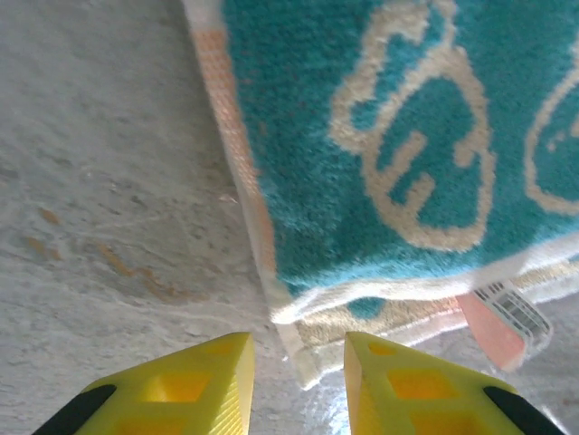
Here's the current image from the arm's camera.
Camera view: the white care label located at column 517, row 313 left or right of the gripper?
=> right
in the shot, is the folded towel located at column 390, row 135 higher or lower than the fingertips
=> higher
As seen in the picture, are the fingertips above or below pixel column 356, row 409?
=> above
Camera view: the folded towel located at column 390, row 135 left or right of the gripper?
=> right
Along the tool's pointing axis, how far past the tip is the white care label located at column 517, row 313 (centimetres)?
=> around 1.6 cm
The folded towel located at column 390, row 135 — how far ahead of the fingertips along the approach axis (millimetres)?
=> around 15 mm
